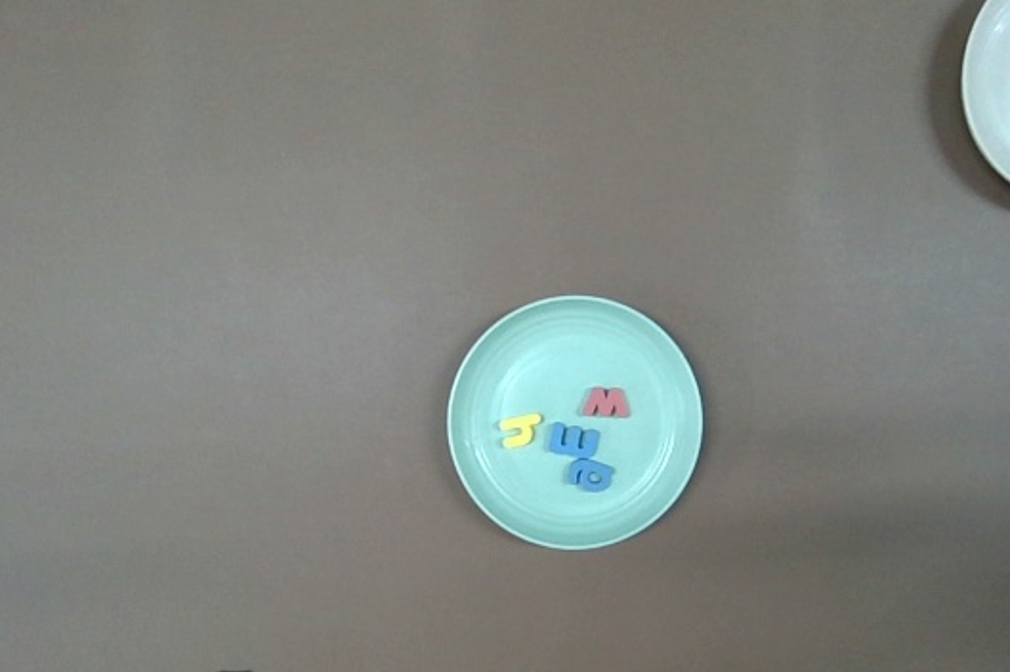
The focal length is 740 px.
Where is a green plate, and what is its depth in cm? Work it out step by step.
Pixel: (543, 359)
Edge pixels: (447, 422), (701, 422)
Size in pixels = 701 − 447 = 254 px
Actual size ≈ 20.0 cm
Distance = focal length × actual size ÷ size in pixels = 740 × 20.0 ÷ 254 = 58.3 cm
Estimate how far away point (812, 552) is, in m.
0.609
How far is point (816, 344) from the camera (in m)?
0.594
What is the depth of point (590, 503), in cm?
60.6
